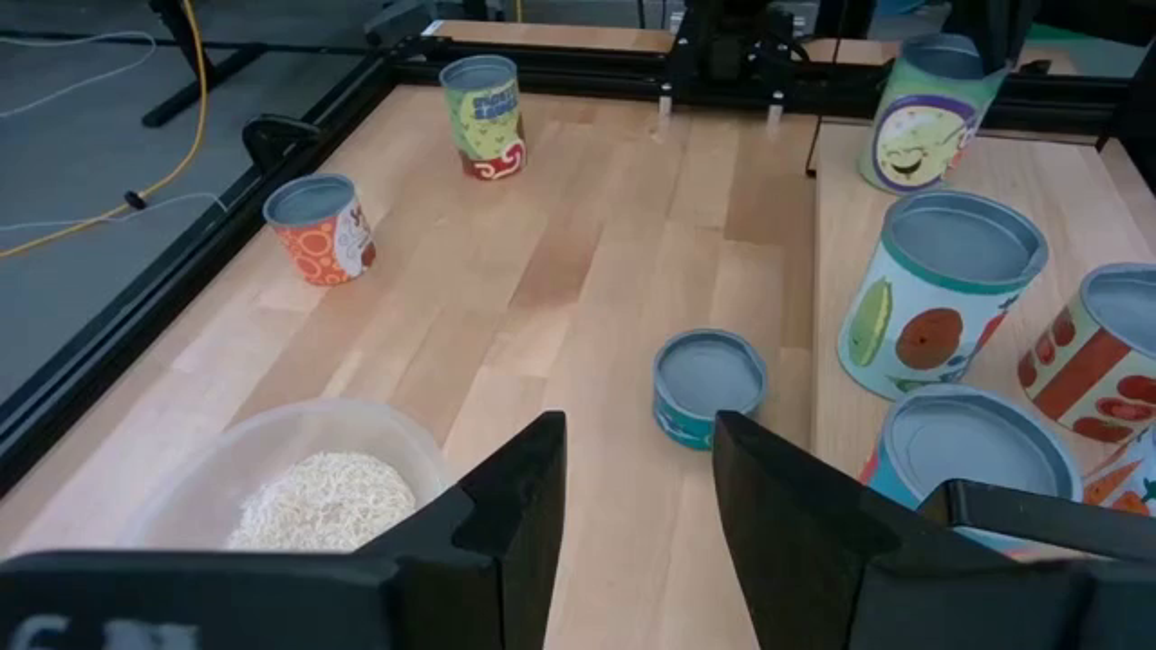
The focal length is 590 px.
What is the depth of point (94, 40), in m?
2.936
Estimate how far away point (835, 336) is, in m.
0.329
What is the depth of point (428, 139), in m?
0.576
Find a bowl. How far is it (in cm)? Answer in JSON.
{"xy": [190, 517], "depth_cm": 28.8}
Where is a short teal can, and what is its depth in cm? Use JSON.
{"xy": [708, 363], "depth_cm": 34.2}
